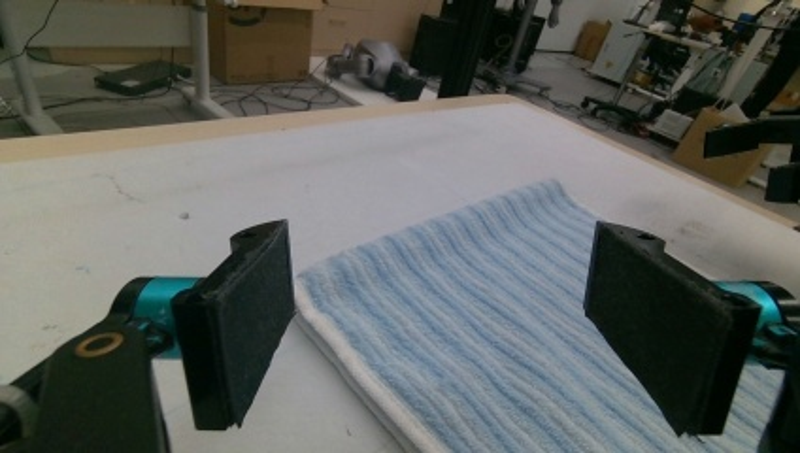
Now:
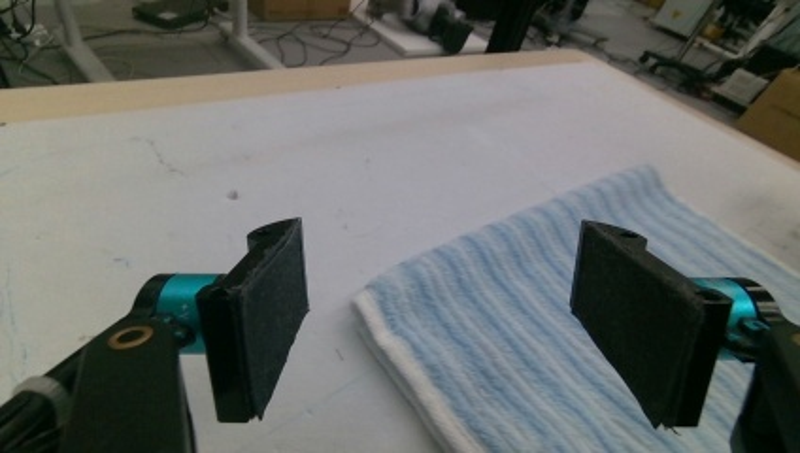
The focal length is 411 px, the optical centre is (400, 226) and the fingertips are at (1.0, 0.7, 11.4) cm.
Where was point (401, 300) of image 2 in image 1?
[326, 285]
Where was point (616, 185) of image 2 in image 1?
[522, 195]
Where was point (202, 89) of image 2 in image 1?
[159, 135]
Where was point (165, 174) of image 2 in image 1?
[123, 201]
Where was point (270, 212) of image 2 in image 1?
[217, 227]
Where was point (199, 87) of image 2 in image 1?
[155, 134]
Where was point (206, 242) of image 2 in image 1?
[160, 253]
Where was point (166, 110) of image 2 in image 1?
[126, 152]
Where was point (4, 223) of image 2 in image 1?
out of view
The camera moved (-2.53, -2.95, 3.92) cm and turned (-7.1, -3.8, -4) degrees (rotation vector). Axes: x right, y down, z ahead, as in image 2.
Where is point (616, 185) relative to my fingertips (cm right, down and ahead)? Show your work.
Same point in image 1: (522, 195)
Lens distortion: small
Without the rotation = (522, 195) rotated by (7.1, 3.8, 4) degrees = (558, 152)
Parallax in x = 558 - 616 = -58 px
Pixels from centre = 558 - 400 = 158 px
Depth = (focal length * move right - pixels from centre * move ahead) / parallax = (411 * (-2.53) - 158 * 3.92) / (-58) = (-1039.83 - 619.36) / (-58) = -1659.19 / (-58) = 28.6 cm
Right of the camera = (x - centre x) * depth / focal length = (616 - 400) * 28.6 / 411 = 15.0 cm
Down from the camera = (y - centre y) * depth / focal length = (185 - 226) * 28.6 / 411 = -2.9 cm
Offset = (right, down, depth) - fingertips = (15.0, -2.9, 28.6) - (1.0, 0.7, 11.4) = (14.0, -3.6, 17.2) cm
Between the fingers? no
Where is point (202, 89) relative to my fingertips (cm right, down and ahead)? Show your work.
Same point in image 1: (159, 135)
Lens distortion: small
Without the rotation = (159, 135) rotated by (7.1, 3.8, 4) degrees = (195, 68)
Parallax in y = 68 - 89 = -21 px
Pixels from centre = 68 - 226 = -158 px
Depth = (focal length * move down - pixels from centre * move ahead) / parallax = (411 * (-2.95) - (-158) * 3.92) / (-21) = (-1212.45 - (-619.36)) / (-21) = -593.09 / (-21) = 28.2 cm
Right of the camera = (x - centre x) * depth / focal length = (202 - 400) * 28.2 / 411 = -13.6 cm
Down from the camera = (y - centre y) * depth / focal length = (89 - 226) * 28.2 / 411 = -9.4 cm
Offset = (right, down, depth) - fingertips = (-13.6, -9.4, 28.2) - (1.0, 0.7, 11.4) = (-14.6, -10.1, 16.8) cm
Between the fingers? no
